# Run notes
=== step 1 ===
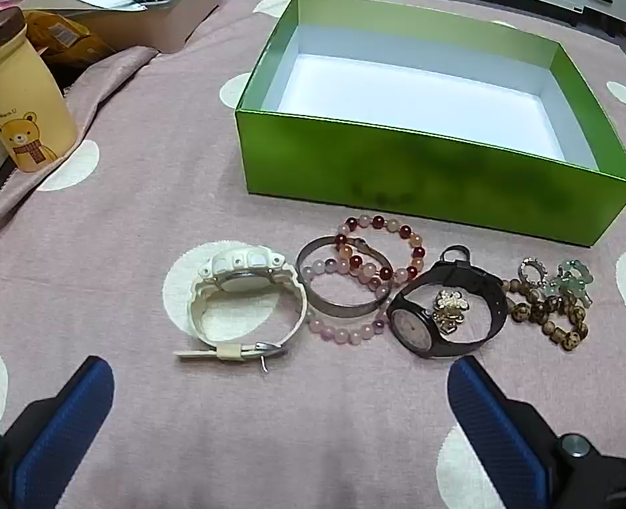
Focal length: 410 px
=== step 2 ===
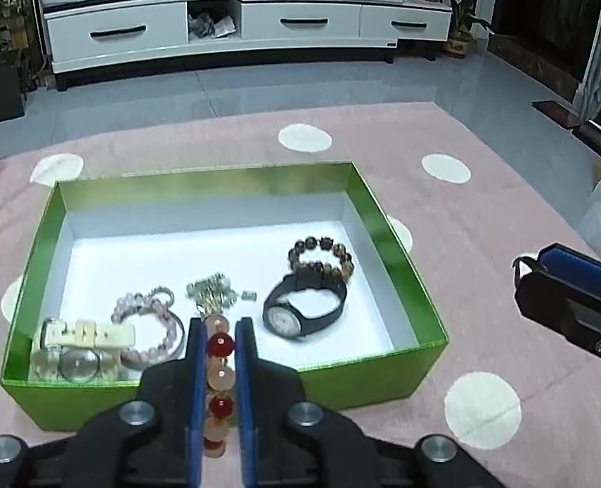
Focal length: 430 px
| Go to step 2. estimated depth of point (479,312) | 38 centimetres |
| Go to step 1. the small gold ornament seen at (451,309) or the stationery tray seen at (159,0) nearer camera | The small gold ornament |
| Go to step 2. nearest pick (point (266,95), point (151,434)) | Point (151,434) |
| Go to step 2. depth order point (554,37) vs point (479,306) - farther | Point (554,37) |
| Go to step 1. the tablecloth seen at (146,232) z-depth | 26 centimetres |
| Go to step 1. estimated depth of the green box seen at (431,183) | 25 centimetres |
